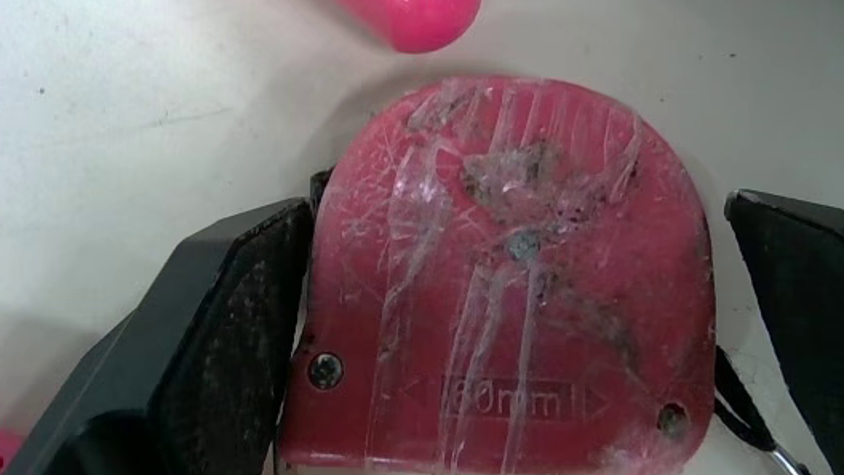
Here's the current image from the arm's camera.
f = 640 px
The distance from the camera to the red tape measure @ column 504, row 282 is 3.2 in.
The red tape measure @ column 504, row 282 is approximately 2.1 in in width.
